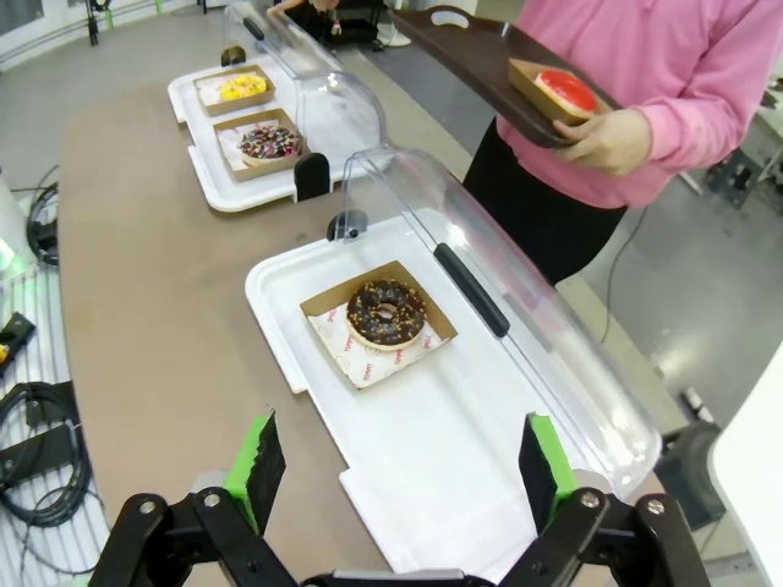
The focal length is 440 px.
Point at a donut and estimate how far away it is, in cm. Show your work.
Location: (387, 314)
Edges: (348, 314), (425, 314)
Size in pixels = 425 - 348 = 77 px
True size ≈ 9.1 cm
Depth = focal length · true size / size in pixels = 440 · 9.1 / 77 = 52.0 cm
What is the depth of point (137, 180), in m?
0.635
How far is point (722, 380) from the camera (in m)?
1.741
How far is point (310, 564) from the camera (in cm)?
38.1
